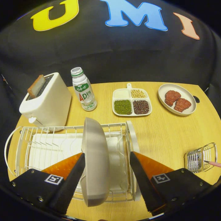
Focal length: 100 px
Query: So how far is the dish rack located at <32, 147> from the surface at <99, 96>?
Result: Approximately 40.9 centimeters.
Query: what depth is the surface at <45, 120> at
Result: Approximately 27.4 centimeters.
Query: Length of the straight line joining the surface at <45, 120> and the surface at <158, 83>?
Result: Approximately 58.3 centimeters.
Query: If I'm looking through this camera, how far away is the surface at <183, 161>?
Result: Approximately 23.5 centimeters.
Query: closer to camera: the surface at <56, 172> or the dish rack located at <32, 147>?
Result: The surface at <56, 172>.
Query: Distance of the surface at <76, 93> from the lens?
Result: Approximately 33.9 centimeters.
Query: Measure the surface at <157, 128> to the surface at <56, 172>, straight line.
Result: Approximately 35.0 centimeters.
